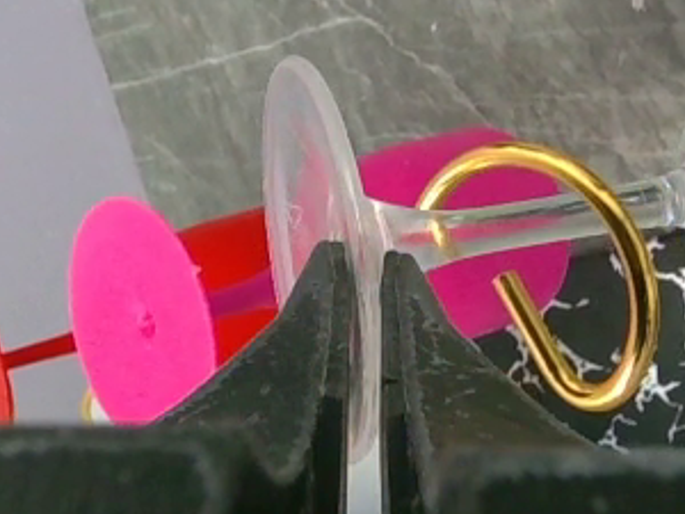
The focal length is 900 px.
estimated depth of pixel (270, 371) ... 0.10 meters
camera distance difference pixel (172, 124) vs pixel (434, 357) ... 0.63 meters
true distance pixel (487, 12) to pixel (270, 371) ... 0.43 meters
